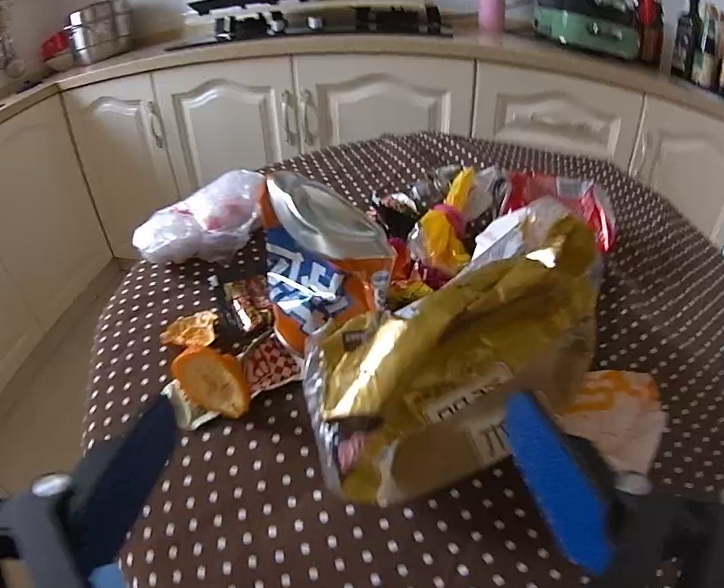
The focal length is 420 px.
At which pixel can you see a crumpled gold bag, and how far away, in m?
[457, 357], 0.136 m

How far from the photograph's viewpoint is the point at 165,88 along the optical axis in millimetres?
908

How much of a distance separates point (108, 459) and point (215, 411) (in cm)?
13.1

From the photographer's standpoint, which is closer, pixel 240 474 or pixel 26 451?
pixel 240 474

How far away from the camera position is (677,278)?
0.913 ft

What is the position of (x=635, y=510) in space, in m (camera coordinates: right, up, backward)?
(0.051, -0.041, -0.058)

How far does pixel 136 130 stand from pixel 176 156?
153mm

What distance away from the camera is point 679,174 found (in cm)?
78.1

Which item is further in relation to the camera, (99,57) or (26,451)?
(99,57)

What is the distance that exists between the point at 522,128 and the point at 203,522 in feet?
3.031

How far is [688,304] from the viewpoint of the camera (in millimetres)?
253

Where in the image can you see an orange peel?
(209,380)

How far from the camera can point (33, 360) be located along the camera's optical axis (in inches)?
39.87

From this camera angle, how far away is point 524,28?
1.058m

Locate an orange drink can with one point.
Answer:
[316, 269]

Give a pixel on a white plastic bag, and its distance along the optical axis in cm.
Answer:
(201, 228), 27.4 cm

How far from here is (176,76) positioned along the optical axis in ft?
2.888

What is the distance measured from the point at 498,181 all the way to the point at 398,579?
263 mm

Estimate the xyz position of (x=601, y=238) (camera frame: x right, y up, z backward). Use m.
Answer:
(0.175, 0.039, -0.266)

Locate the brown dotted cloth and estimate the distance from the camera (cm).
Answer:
(336,573), 14.2 cm

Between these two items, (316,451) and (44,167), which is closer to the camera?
(316,451)

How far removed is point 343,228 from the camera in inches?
6.65
